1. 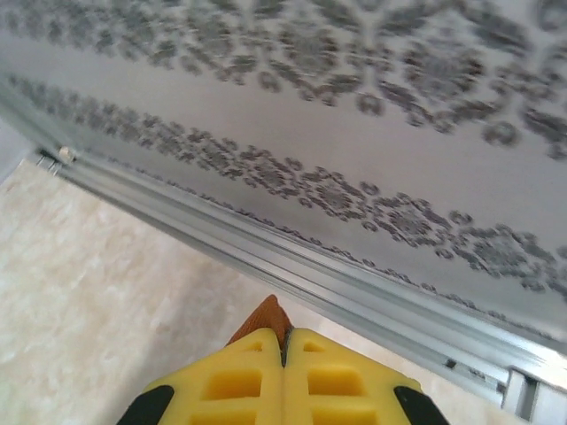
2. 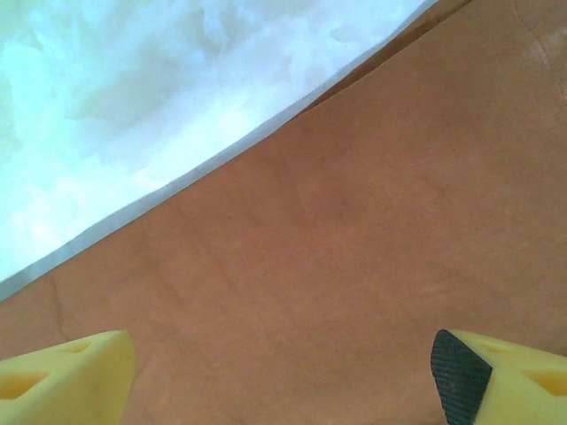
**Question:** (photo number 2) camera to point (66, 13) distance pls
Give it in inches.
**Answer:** About 6.3 inches

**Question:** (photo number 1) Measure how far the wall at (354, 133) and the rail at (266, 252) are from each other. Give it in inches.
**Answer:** About 8.0 inches

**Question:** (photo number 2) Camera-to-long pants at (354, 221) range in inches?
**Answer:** About 6.6 inches

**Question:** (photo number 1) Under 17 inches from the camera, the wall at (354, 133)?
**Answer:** Yep

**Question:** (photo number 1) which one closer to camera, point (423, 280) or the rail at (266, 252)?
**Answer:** Point (423, 280)

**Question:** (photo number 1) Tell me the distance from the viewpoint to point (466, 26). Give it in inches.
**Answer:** About 4.6 inches

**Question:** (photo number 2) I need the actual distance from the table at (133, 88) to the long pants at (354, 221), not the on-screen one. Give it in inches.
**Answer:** About 4.8 inches

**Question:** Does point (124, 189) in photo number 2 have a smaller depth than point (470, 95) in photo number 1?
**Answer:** Nope

